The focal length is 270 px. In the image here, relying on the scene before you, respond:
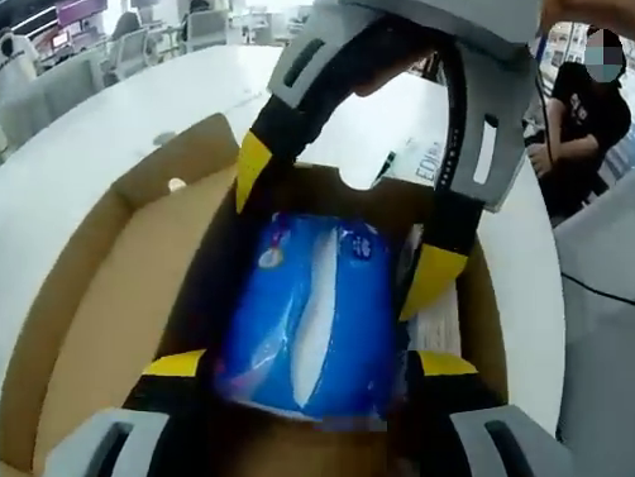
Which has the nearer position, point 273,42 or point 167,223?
point 167,223

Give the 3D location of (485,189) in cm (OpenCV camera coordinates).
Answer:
(6.3, -1.8, 8.6)

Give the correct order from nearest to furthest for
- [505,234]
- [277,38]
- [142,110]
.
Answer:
[505,234], [142,110], [277,38]

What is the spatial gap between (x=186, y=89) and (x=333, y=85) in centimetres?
55.9

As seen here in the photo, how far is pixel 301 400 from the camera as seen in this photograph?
0.11m

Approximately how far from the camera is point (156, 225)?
0.594 feet

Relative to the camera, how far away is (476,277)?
0.456ft

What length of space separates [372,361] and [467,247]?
0.07m

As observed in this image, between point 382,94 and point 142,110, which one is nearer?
point 142,110

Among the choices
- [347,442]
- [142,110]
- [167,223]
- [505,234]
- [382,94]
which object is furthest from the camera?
[382,94]

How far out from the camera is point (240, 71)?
572 millimetres

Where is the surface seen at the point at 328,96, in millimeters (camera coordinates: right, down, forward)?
(5, -63, 109)

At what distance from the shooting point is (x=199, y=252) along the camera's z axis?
4.74 inches

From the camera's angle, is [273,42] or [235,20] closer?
[235,20]

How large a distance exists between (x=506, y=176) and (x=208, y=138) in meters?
0.18

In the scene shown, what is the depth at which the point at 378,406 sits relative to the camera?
11.7 centimetres

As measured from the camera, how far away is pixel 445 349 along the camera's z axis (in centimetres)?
12.1

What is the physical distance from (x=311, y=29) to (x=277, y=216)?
12.1cm

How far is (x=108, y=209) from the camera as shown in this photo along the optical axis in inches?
7.65

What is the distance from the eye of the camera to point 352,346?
12.6cm

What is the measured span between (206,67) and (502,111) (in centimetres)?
79.8

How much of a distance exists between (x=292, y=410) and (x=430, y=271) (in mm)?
89

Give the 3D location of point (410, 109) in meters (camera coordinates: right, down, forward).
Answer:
(0.191, -0.260, 0.477)
